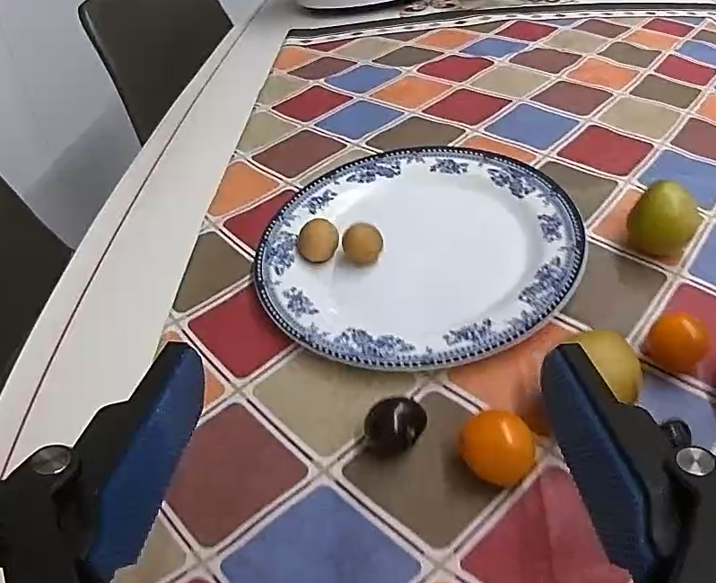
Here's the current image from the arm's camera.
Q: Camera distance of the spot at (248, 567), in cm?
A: ~23.0 cm
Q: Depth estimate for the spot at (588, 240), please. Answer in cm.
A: ~34.8 cm
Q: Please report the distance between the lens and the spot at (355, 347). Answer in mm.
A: ~303 mm
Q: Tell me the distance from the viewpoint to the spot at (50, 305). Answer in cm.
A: ~38.4 cm
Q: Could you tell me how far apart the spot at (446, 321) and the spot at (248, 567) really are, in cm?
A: ~17.3 cm
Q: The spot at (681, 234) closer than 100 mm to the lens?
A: nope
